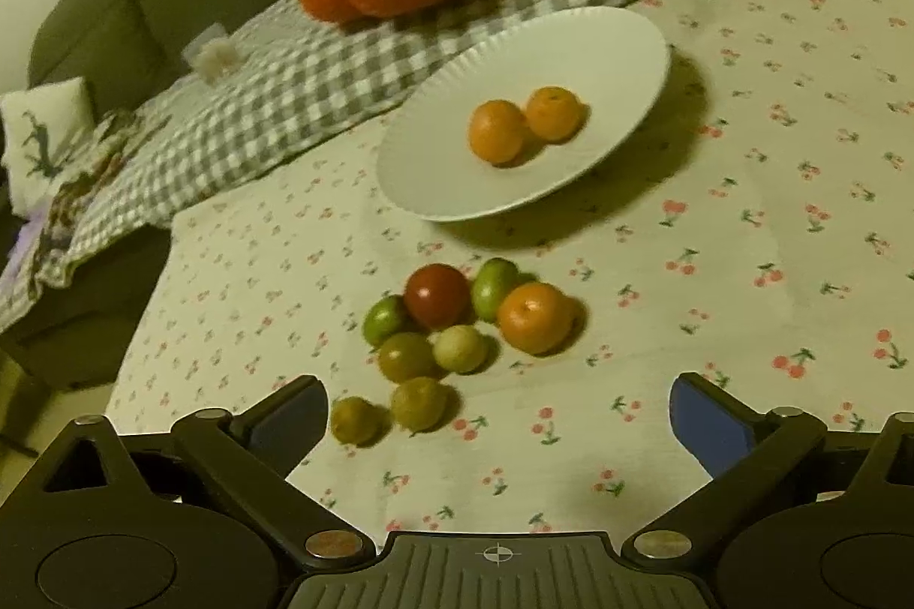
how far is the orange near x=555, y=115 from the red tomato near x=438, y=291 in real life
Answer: Taking depth into account, the red tomato near x=438, y=291 and the orange near x=555, y=115 are 13.4 cm apart.
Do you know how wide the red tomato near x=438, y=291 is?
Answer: To fit around the red tomato near x=438, y=291, the fingers should spread 3.6 cm.
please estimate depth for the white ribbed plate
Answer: Measured from the camera, the white ribbed plate is 36.7 cm away.
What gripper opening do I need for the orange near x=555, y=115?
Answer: The orange near x=555, y=115 measures 3.7 cm across.
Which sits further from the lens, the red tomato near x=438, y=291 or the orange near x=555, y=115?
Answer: Between the orange near x=555, y=115 and the red tomato near x=438, y=291, the greater distance from the camera belongs to the orange.
